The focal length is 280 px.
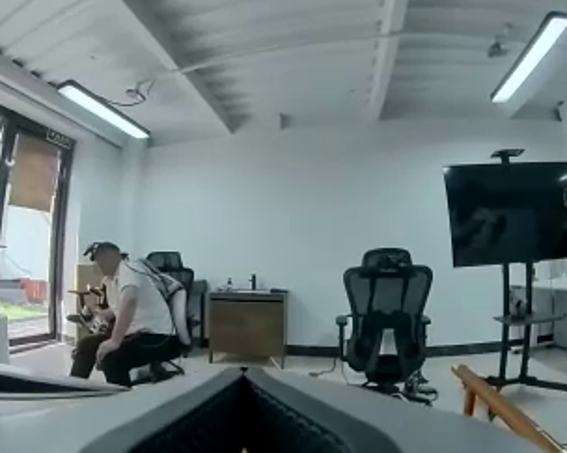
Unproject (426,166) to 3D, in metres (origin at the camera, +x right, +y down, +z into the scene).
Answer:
(1.617, -0.670, 3.021)

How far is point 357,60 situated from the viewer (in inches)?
96.11

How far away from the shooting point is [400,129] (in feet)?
10.320

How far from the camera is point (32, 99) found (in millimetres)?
2143

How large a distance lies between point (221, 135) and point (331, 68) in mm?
1642

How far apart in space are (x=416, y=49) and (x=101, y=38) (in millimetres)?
2785

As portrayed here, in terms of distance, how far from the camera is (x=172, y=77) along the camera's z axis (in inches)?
97.54

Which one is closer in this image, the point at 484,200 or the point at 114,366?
the point at 114,366

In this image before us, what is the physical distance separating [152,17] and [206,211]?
7.129 feet

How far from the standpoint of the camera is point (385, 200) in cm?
304.7

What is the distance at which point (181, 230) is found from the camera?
3354 millimetres

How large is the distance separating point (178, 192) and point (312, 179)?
1713mm

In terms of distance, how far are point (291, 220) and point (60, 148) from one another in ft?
10.064

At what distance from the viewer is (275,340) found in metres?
2.641

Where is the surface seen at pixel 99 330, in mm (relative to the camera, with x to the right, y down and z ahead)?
(-1168, 679, 1511)

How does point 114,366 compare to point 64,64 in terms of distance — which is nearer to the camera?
point 114,366

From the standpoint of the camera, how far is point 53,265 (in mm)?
2708

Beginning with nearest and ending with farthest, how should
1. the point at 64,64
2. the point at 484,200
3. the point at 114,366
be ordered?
the point at 114,366, the point at 484,200, the point at 64,64

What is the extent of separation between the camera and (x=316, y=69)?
2.586m

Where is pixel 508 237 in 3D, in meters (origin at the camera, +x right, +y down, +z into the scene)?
(1.565, 0.071, 1.715)

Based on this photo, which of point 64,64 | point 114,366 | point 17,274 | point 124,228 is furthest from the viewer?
point 124,228

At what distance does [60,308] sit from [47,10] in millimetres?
3179
